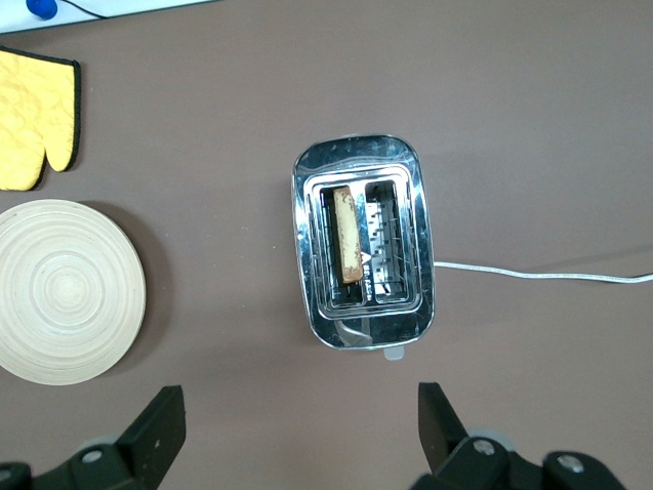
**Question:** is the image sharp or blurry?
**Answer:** Mostly sharp

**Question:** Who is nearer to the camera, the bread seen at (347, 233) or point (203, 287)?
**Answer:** bread seen at (347, 233)

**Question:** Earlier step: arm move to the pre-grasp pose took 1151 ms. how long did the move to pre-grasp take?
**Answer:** The move to the pre-grasp pose took 1151 ms.

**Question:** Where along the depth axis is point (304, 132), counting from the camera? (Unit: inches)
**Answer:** 25.0

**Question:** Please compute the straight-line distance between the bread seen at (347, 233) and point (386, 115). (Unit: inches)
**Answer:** 10.6

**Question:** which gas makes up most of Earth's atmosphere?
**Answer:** Nitrogen

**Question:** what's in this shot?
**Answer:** A top-down view of a shiny toaster with a slice of bread in one slot, next to a round cream plate-like disc and a yellow mitt on a grey-brown surface, with black gripper fingers at the bottom.

